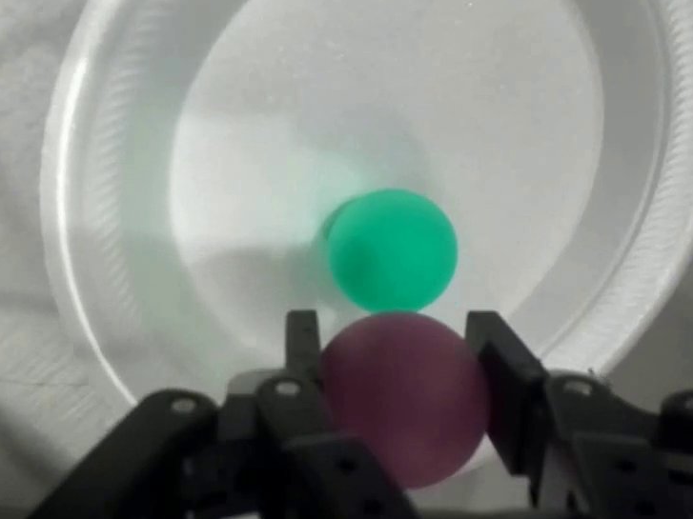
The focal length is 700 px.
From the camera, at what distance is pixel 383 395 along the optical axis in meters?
0.148

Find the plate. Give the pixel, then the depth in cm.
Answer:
[409,64], 22.4 cm

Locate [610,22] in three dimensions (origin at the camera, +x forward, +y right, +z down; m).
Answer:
(0.237, 0.083, -0.076)

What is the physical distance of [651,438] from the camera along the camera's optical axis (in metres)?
0.124

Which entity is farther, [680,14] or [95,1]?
[680,14]

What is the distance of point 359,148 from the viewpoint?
0.228m

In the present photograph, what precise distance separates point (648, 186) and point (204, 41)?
163 millimetres

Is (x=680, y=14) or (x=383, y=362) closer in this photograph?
(x=383, y=362)

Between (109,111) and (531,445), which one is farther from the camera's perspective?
(109,111)

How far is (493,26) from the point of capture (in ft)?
0.753

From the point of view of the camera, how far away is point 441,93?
0.232 meters

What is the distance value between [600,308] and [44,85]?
8.14 inches

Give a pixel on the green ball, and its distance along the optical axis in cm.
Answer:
[393, 249], 22.1 cm

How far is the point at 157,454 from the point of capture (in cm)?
10.3

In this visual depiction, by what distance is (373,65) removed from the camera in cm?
21.9

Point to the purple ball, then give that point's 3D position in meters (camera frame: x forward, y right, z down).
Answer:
(407, 401), at (0.148, 0.012, 0.030)

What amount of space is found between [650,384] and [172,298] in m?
0.227

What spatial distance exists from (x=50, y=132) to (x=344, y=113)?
9.1 cm

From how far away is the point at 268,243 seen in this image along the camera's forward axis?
228mm

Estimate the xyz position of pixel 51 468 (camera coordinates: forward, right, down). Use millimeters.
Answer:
(230, -101, 72)
